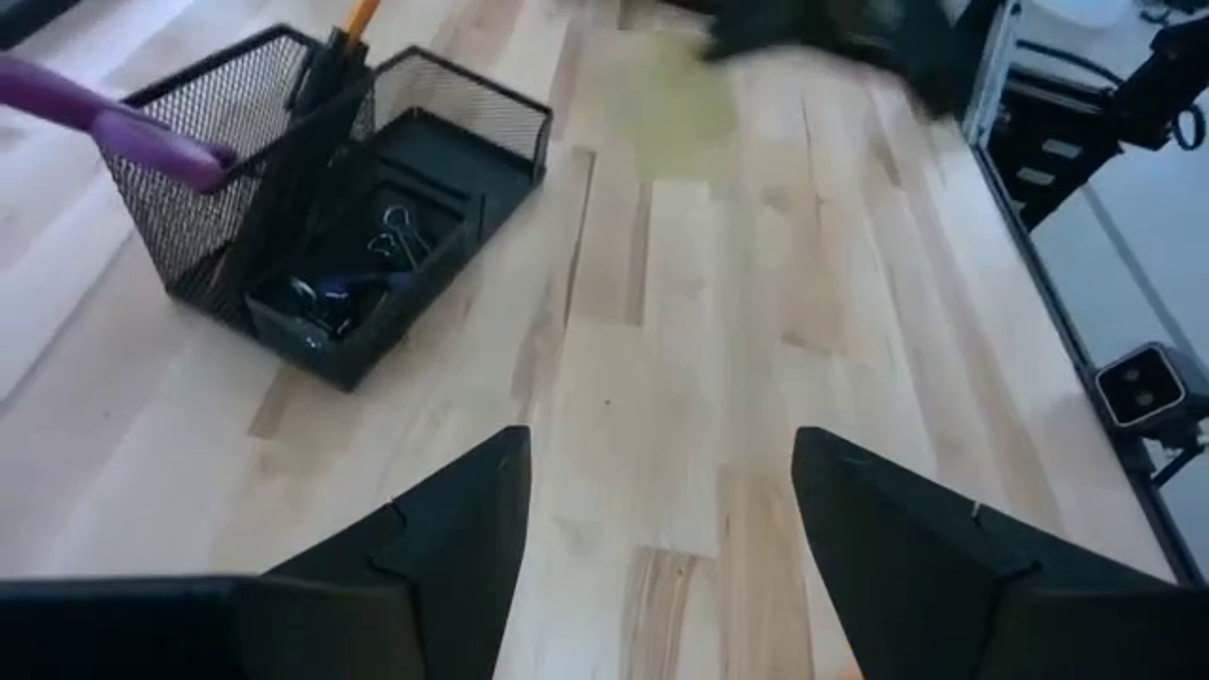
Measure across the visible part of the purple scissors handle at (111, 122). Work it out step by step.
True size ≈ 1.8 cm
Edge pixels: (102, 145), (120, 104)
Size in the image = sqrt((120 - 102)^2 + (145 - 104)^2) = 45 px
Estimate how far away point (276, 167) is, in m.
0.279
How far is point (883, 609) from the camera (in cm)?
7.8
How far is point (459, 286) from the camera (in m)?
0.362
